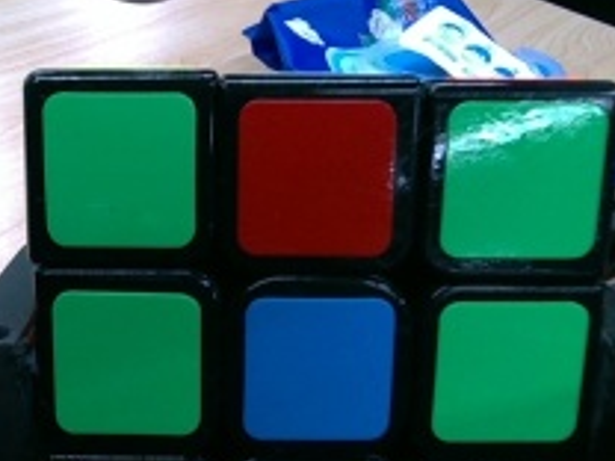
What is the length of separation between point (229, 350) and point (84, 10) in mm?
404

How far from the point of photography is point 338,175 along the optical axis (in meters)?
0.07

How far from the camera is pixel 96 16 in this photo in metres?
0.41

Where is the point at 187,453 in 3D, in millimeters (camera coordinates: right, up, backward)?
(-14, -26, -72)

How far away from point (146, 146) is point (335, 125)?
20mm

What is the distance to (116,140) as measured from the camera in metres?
0.07

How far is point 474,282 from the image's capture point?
2.91 inches

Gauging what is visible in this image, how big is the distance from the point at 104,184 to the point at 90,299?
0.01 metres

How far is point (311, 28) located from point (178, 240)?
29.9cm

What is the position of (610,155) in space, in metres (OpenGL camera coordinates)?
(0.032, 0.008, -0.074)

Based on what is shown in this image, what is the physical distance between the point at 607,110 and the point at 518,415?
0.113ft

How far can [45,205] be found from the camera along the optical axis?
68 mm

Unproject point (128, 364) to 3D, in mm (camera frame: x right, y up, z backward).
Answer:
(-20, -15, -70)

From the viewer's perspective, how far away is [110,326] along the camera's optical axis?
0.228ft

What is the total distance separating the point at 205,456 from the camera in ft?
0.24

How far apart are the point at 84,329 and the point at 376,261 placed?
0.03 meters

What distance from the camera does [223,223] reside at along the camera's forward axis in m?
0.07

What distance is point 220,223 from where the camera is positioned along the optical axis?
0.228ft
